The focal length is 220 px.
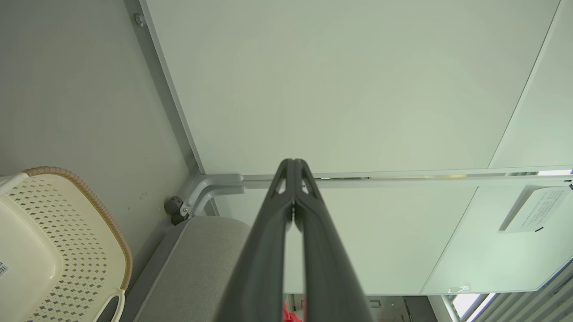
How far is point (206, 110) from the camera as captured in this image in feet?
2.55

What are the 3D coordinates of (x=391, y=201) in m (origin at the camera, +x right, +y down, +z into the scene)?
(0.471, 0.218, 0.981)

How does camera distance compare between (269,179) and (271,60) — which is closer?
(271,60)

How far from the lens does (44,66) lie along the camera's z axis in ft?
1.36

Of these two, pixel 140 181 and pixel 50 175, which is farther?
pixel 140 181

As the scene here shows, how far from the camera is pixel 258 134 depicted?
0.82 m

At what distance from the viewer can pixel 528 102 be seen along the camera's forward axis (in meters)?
0.68

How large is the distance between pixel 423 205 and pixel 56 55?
4.337ft

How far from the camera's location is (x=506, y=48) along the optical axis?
1.969 ft

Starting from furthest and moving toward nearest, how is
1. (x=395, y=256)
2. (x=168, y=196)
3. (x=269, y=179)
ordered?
(x=395, y=256), (x=269, y=179), (x=168, y=196)

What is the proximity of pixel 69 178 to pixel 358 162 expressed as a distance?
82.6cm

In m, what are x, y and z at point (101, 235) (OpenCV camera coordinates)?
(-0.357, 0.159, 0.407)

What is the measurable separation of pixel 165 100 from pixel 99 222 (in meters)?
0.52

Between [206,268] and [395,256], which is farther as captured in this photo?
[395,256]

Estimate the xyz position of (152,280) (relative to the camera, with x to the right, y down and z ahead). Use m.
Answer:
(-0.357, 0.340, 0.565)

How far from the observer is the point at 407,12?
57.7cm

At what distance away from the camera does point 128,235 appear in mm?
613

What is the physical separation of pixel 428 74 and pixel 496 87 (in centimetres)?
23.0

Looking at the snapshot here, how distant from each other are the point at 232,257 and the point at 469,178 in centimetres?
96.9

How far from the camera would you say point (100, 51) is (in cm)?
54.6

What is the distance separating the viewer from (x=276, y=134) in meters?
0.82

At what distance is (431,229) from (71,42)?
1494 mm

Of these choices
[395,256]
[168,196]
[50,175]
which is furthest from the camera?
[395,256]
